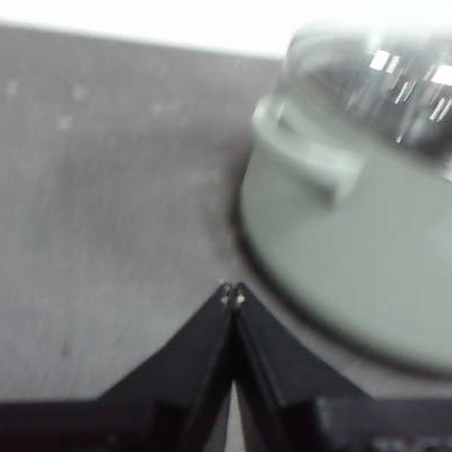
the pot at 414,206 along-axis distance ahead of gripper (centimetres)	12.4
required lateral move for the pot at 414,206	right
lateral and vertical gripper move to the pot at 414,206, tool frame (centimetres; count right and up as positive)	(9.0, -2.3)
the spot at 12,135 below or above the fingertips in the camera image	above
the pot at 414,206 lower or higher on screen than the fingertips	higher
